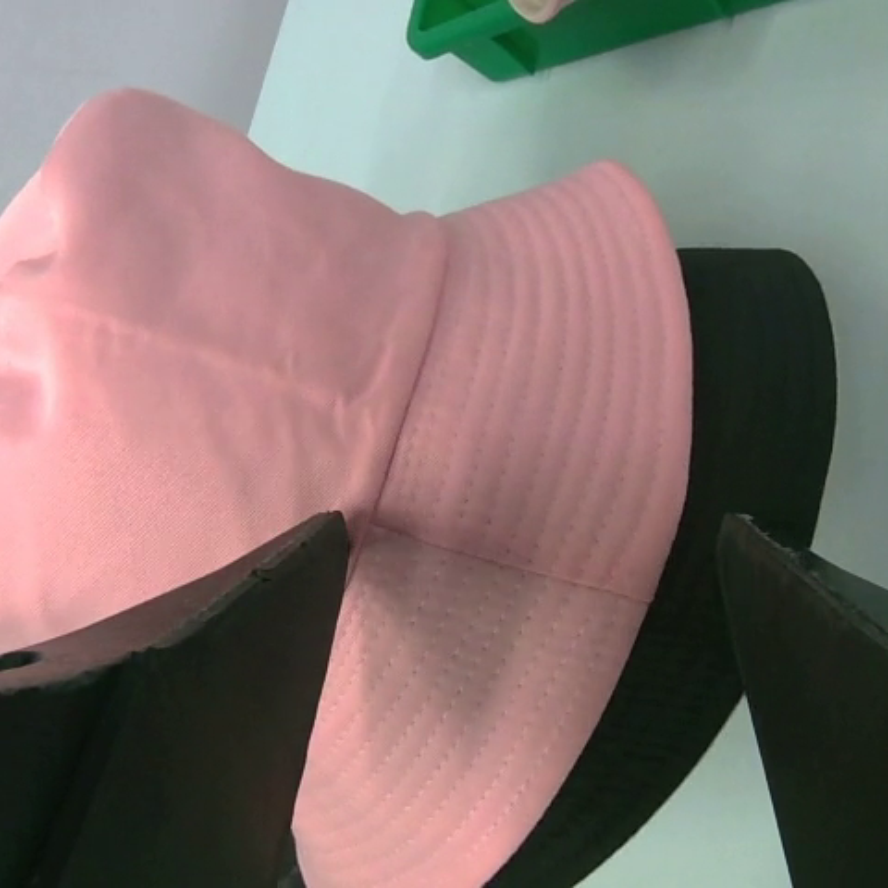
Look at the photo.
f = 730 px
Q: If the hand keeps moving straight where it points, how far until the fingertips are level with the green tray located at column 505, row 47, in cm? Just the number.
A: 34.9
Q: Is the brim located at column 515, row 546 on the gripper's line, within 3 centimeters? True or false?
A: True.
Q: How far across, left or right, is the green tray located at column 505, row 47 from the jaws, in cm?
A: left 1.6
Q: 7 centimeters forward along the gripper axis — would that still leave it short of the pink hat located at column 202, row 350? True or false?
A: False.
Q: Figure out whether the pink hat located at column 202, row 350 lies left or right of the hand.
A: left
